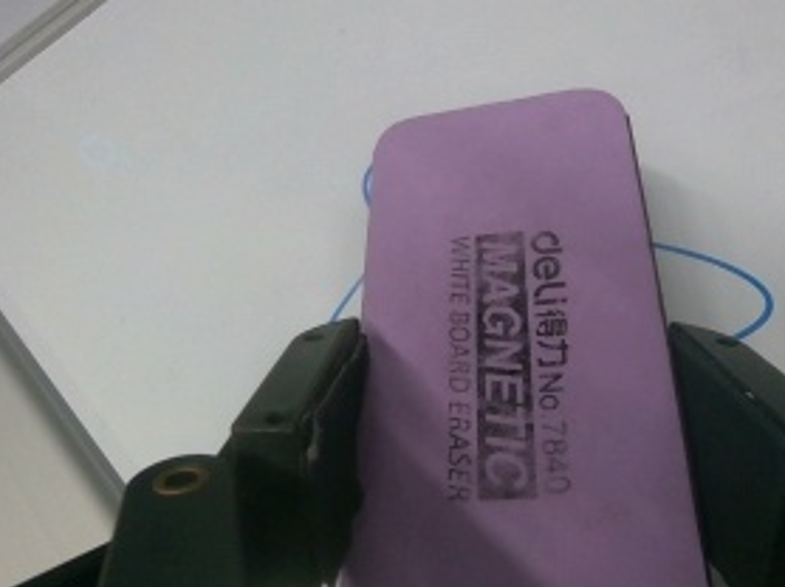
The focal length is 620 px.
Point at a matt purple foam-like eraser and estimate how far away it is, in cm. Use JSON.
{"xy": [523, 571], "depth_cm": 7.5}
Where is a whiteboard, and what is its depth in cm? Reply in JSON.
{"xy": [142, 182], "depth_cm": 18.2}
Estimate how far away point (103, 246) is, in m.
0.174
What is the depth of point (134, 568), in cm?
5.4
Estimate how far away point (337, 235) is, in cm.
15.6
